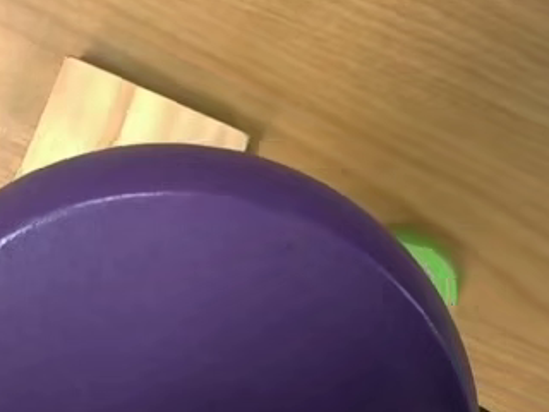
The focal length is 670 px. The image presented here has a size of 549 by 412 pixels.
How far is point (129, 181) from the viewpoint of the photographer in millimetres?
67

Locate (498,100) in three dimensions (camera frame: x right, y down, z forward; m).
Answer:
(0.099, -0.047, 0.316)

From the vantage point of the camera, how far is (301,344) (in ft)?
0.23

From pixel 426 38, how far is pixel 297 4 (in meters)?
0.06

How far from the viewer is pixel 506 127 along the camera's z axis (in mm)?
319

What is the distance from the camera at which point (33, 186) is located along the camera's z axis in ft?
0.23

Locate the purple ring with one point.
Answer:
[14,318]

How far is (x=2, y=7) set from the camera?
0.27 meters

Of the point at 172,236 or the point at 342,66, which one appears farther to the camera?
the point at 342,66

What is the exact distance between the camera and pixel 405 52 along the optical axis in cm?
30.5

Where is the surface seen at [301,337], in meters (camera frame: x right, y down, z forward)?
(0.003, 0.014, 0.072)

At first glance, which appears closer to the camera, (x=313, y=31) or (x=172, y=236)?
(x=172, y=236)

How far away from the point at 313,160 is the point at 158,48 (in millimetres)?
85

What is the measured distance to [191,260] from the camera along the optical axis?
0.07 m

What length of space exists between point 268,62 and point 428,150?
8.3cm

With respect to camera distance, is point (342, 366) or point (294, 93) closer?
point (342, 366)

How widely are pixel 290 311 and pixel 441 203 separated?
261mm

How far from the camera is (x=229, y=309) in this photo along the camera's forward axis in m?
0.07
